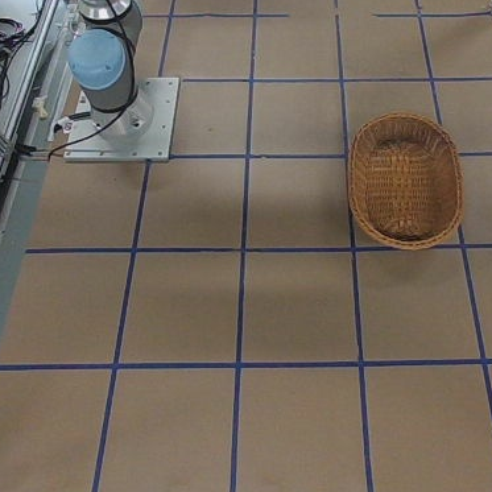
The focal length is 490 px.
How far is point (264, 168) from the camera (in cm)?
116.6
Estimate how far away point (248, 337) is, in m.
0.974
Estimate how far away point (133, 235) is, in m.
1.083
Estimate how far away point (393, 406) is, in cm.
90.8
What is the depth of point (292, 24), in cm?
140.0
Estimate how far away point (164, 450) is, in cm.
87.5
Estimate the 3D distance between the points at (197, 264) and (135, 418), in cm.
31.1
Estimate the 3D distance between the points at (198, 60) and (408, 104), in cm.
57.9
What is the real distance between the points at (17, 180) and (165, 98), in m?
1.201
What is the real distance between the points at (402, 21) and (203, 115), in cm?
63.9
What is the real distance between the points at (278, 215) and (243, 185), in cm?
11.5
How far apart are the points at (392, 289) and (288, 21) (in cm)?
81.7
